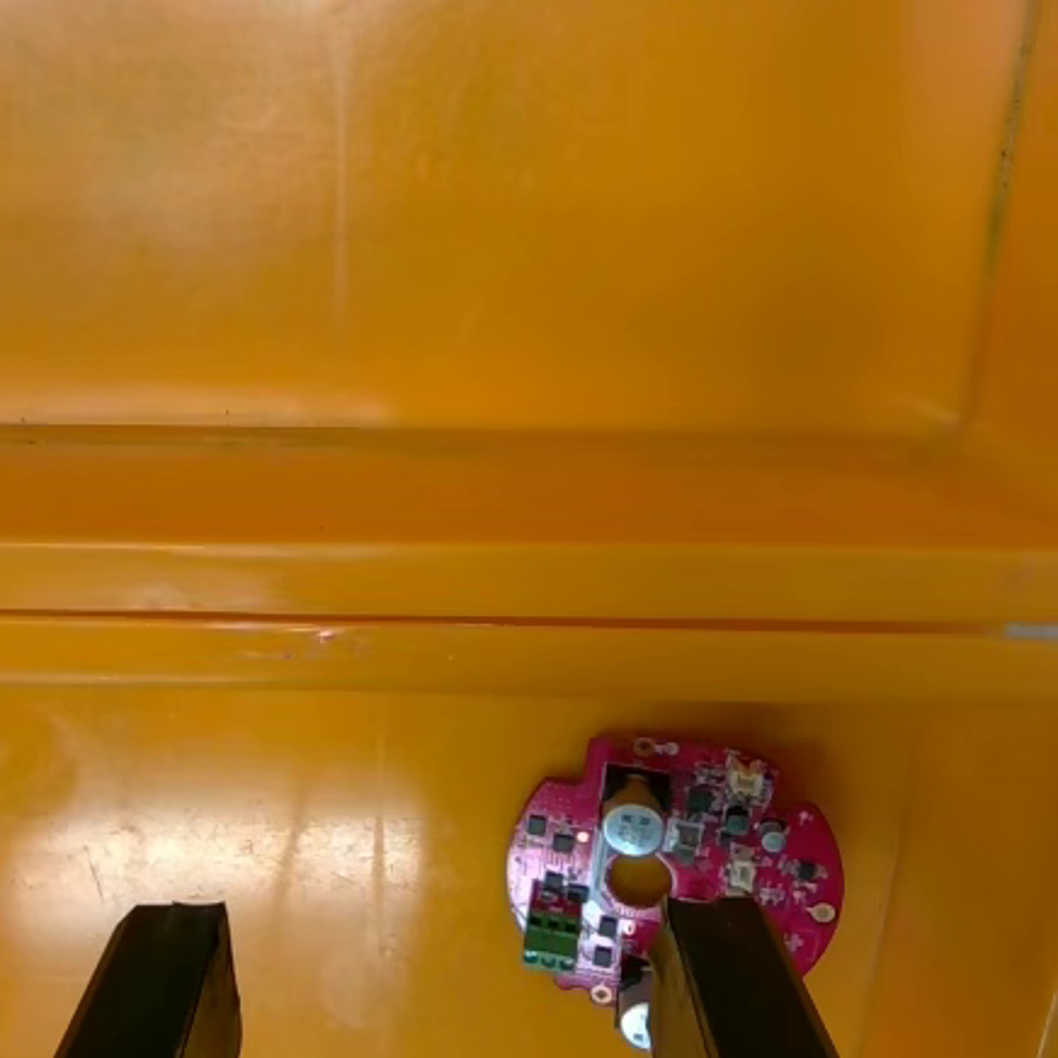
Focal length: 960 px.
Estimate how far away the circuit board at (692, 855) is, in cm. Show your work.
True size ≈ 8.9 cm
Edge pixels: (511, 885), (832, 833)
Size in the image = √((832 - 511)² + (885 - 833)²) = 325 px
Distance = focal length × true size / size in the image = 960 × 8.9 / 325 = 26.3 cm
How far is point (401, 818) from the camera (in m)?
0.27
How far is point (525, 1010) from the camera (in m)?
0.29
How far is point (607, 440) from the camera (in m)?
0.23
